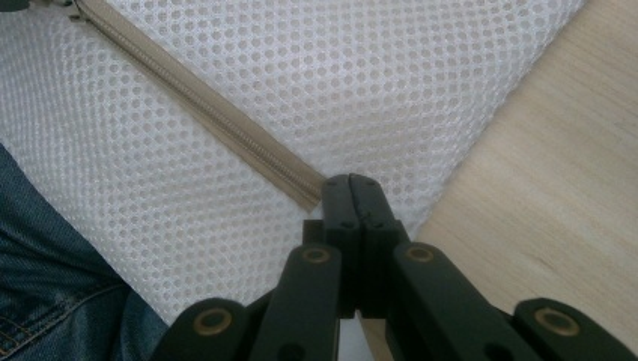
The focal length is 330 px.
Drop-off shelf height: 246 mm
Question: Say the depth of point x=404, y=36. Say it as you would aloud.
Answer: eleven centimetres

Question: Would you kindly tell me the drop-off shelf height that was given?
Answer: The drop-off shelf height is 246 mm.

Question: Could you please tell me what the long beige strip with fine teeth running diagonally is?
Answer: It is a zipper on the white mesh fabric.

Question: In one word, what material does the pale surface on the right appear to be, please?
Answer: Wood

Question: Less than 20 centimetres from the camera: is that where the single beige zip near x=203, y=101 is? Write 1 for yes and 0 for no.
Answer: 1

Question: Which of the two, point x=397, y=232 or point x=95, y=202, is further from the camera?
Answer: point x=95, y=202

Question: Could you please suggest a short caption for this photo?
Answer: Gripper at a zipped mesh bag

